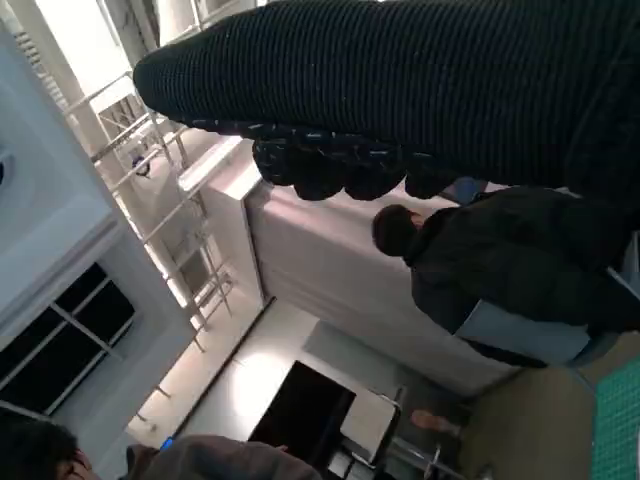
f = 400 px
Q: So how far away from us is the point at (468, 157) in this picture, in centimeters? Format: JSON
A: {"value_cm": 6.2}
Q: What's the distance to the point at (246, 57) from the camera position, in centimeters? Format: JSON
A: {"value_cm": 7.1}
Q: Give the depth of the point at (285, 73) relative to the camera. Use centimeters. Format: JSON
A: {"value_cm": 6.8}
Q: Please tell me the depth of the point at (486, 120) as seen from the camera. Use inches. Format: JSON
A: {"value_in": 2.3}
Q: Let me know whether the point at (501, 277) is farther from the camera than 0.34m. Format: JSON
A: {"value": true}
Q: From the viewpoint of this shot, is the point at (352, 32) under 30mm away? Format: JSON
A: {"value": false}
